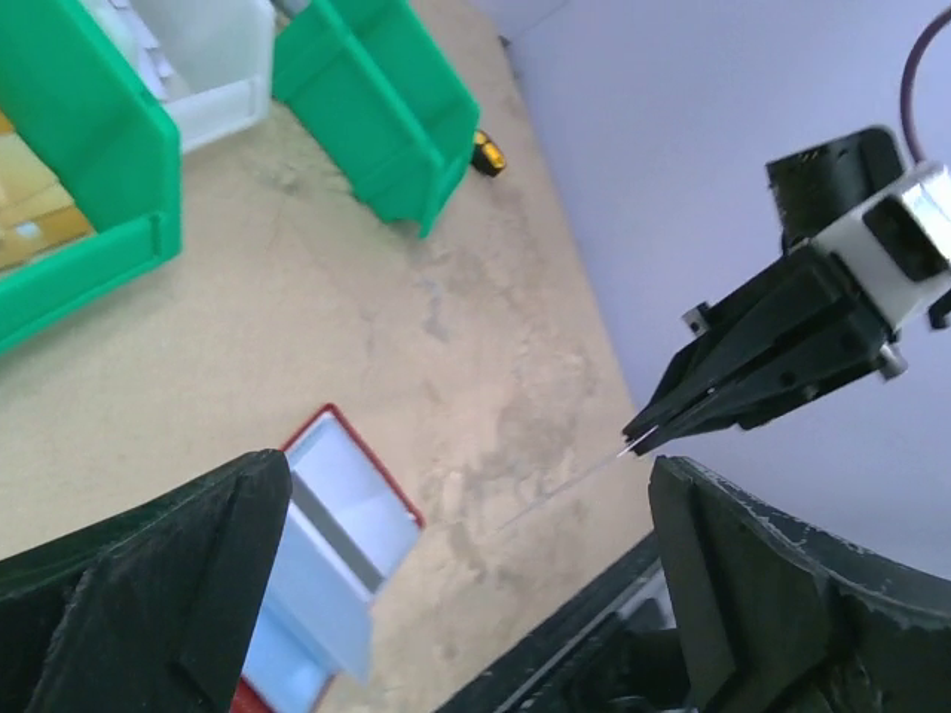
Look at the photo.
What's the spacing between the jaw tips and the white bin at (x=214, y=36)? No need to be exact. 14in
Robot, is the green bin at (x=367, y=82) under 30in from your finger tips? yes
